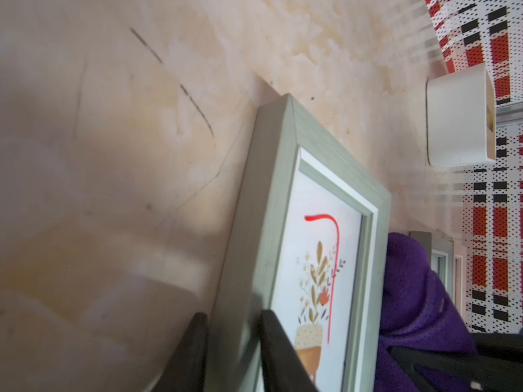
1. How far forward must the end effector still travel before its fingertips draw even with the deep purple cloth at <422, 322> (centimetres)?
4.3 cm
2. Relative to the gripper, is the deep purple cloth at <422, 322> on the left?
nope
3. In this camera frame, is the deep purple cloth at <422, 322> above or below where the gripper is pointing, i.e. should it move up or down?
down
